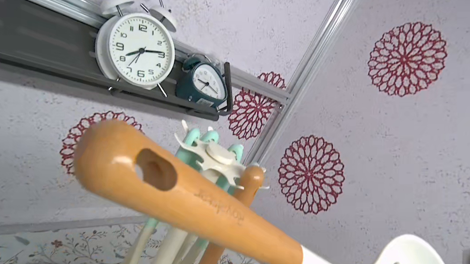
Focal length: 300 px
Operator: Please work out how wide the teal alarm clock at (200, 87) is.
A: 9cm
B: 5cm
Robot: A
Operator: Which has the lower depth value, the teal alarm clock at (200, 87) or the white alarm clock at (134, 46)?
A: the teal alarm clock
B: the white alarm clock
Robot: B
